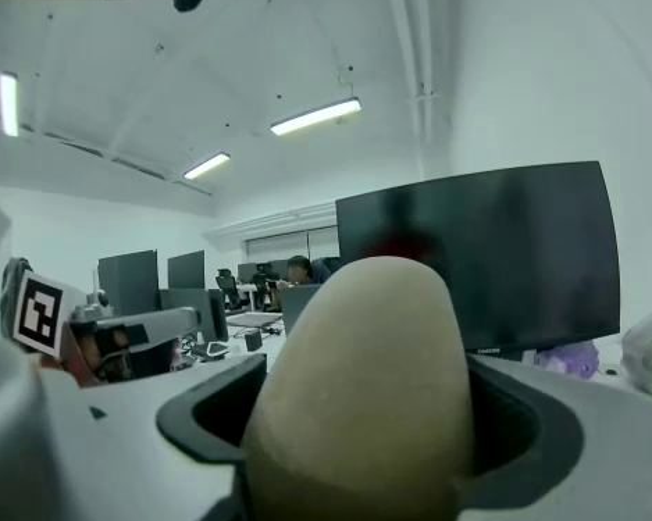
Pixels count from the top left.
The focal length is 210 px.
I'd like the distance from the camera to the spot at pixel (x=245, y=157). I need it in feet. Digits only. 12.7
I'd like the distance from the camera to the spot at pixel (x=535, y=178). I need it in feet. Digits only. 0.9
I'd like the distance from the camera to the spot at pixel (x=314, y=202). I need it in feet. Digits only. 12.1
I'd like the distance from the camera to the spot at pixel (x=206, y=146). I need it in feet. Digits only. 11.1
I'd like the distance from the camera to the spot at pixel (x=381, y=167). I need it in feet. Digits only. 10.3
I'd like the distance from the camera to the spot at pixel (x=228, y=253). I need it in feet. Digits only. 16.7
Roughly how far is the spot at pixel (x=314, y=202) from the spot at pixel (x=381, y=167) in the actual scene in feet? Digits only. 4.3
